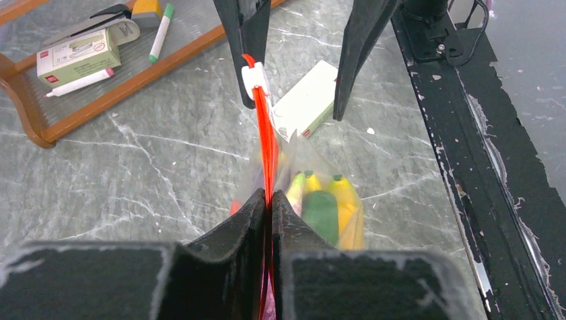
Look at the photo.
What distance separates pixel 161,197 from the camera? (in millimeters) It's about 387 mm away.
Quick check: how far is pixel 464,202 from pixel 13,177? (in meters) approx 0.622 m
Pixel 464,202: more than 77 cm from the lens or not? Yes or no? no
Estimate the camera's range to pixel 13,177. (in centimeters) Estimated at 42.4 cm.
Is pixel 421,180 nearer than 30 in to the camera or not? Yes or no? yes
